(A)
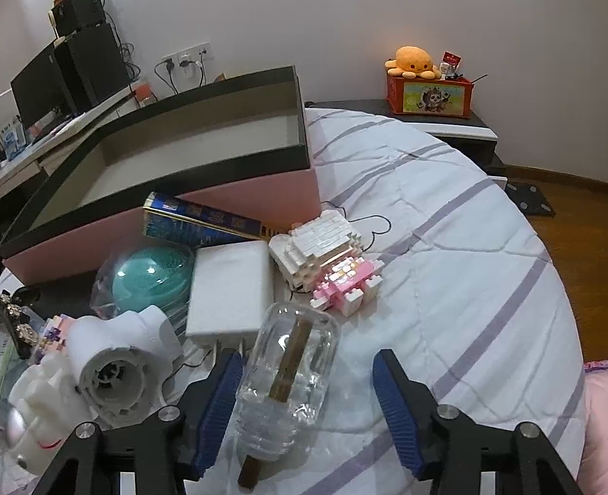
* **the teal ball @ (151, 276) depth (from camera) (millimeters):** 145
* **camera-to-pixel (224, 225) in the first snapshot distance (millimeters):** 153
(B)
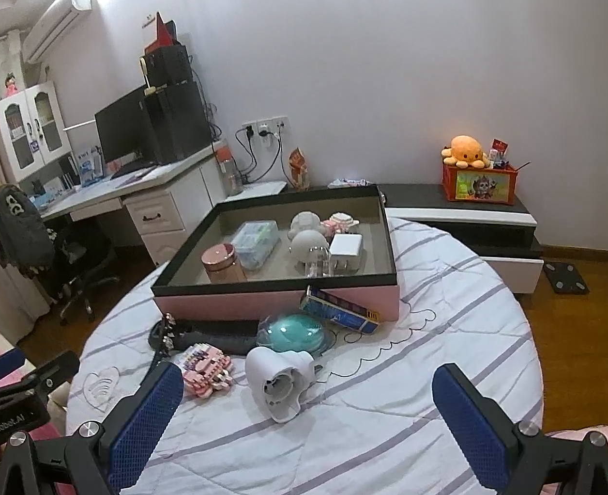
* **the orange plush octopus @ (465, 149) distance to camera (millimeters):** 1067
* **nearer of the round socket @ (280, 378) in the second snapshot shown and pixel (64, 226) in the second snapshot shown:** round socket @ (280, 378) in the second snapshot shown
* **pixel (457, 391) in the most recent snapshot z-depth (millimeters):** 81
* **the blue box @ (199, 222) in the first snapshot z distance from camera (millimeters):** 148
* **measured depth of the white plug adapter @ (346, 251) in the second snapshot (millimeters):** 371
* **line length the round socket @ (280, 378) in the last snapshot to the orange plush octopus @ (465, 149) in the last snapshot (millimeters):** 1205
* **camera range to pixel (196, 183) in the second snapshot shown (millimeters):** 1322
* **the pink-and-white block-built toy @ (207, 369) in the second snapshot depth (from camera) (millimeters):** 257
